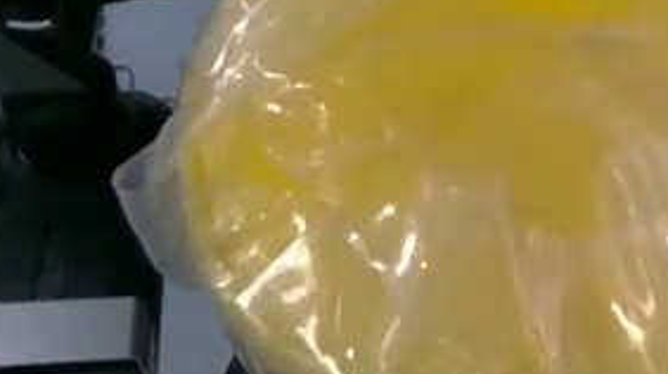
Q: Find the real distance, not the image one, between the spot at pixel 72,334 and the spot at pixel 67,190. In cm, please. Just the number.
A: 12.4
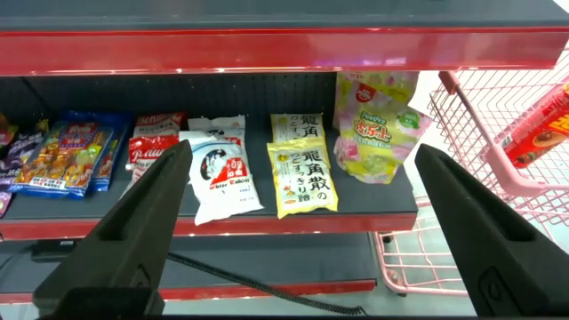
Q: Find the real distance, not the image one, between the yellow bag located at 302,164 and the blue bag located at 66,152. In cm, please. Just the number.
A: 52.8
